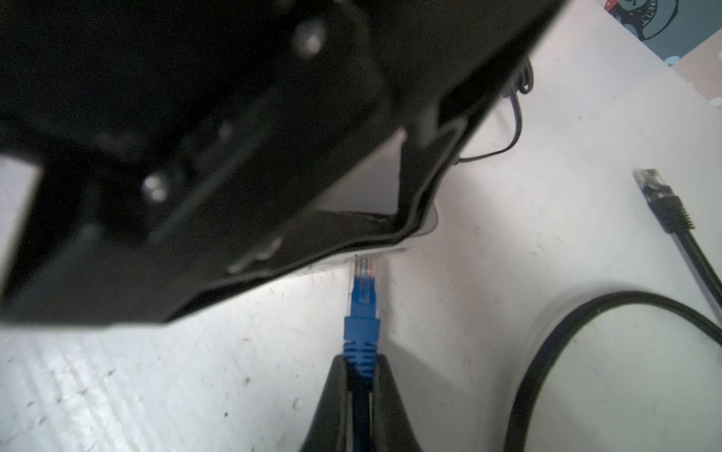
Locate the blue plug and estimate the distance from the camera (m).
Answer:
[363, 298], 0.096 m

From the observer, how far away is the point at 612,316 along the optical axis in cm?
13.6

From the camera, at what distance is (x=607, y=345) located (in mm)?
129

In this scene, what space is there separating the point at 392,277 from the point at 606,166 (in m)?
0.182

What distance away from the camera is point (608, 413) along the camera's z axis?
4.60 inches

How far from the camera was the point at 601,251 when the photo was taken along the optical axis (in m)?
0.150

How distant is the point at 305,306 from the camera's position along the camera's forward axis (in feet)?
0.340

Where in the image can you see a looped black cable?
[586, 305]

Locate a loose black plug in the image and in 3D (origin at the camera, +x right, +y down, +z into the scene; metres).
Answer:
(660, 196), at (0.199, -0.016, 0.167)

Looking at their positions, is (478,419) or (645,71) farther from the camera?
(645,71)

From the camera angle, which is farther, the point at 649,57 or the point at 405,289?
the point at 649,57

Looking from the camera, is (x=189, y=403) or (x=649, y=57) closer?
(x=189, y=403)

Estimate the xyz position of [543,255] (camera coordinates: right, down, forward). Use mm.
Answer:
(101, 17, 139)

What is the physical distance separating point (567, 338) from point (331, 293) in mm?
107

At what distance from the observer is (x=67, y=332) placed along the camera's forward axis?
0.085m

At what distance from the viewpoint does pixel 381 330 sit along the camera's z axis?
10.7 cm

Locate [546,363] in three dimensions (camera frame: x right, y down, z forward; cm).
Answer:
(8.0, 5.7, 10.9)

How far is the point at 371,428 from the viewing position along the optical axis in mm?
80

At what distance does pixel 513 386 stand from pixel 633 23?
0.407m

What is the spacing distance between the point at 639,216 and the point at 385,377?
0.205 m
